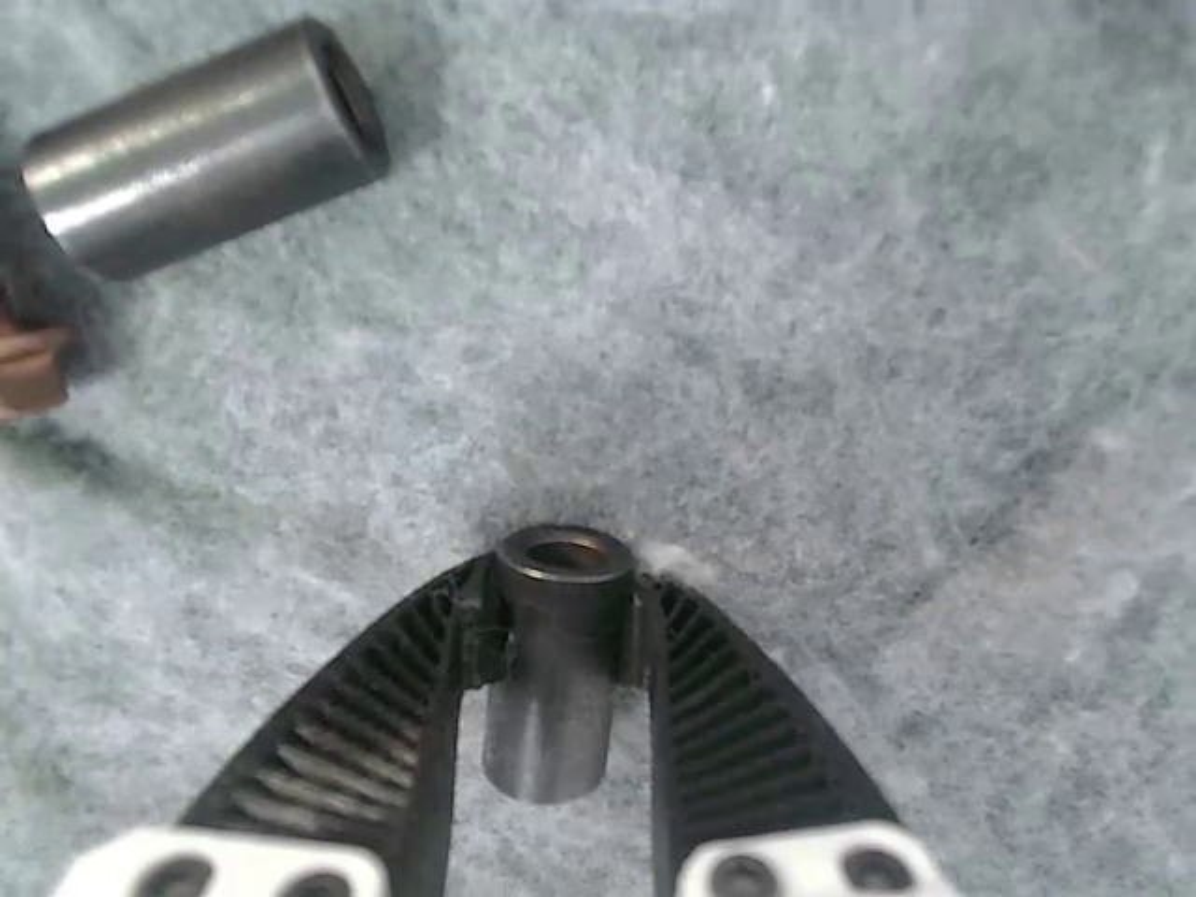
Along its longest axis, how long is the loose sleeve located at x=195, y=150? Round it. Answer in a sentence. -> The maximum extent of the loose sleeve located at x=195, y=150 is roughly 4 centimeters.
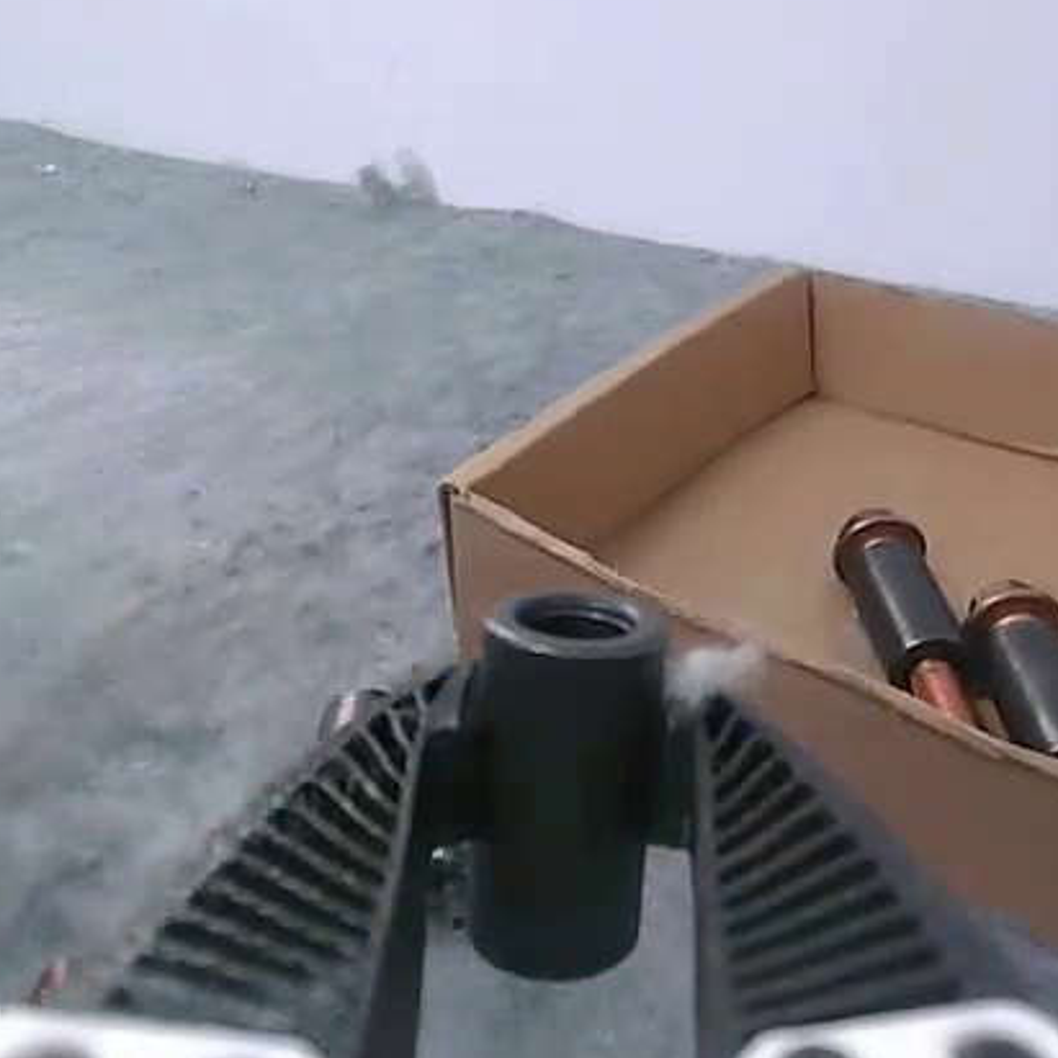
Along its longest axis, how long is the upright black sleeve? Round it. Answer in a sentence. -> The maximum extent of the upright black sleeve is roughly 4 centimeters.
